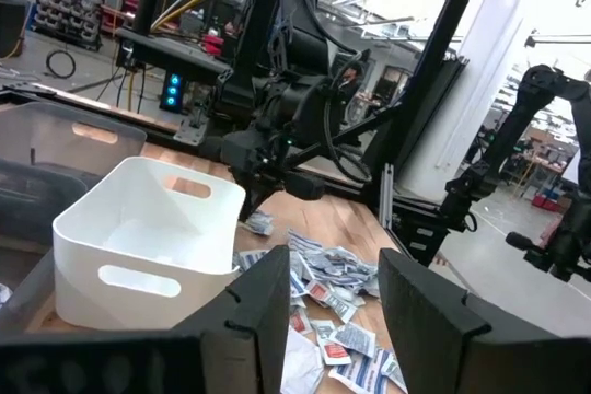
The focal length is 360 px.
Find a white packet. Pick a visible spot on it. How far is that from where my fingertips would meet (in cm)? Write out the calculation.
Where the fingertips would meet: pixel (339, 262), depth ≈ 11.0 cm
White packet: pixel (350, 335), depth ≈ 37.5 cm
Ahead = object depth - fingertip depth = 37.5 - 11.0 = 26.5 cm
Right of the fingertips ≈ 3.7 cm
Down from the fingertips ≈ 12.4 cm
Straight-line distance = √(ahead² + right² + down²) = √(26.5² + 3.7² + 12.4²) = 29.5 cm
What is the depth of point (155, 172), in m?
0.427
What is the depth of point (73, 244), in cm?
24.7
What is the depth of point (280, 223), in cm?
58.4
